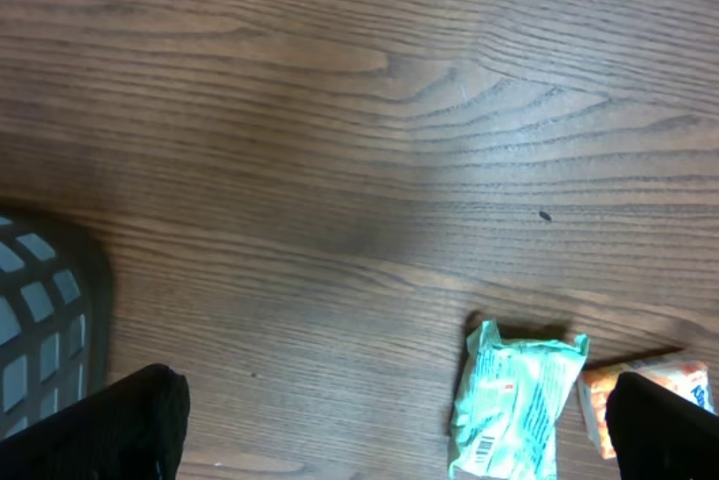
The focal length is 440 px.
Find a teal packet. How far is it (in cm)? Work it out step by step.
Pixel: (519, 370)
Edge pixels: (459, 395), (559, 414)
Apparent size = sqrt((559 - 459)^2 + (414 - 395)^2) = 102 px
Physical size ≈ 6.3 cm
Depth = focal length * physical size / apparent size = 440 * 6.3 / 102 = 27.2 cm
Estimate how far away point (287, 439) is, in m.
0.314
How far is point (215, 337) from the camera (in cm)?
29.5
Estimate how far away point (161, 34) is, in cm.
25.0
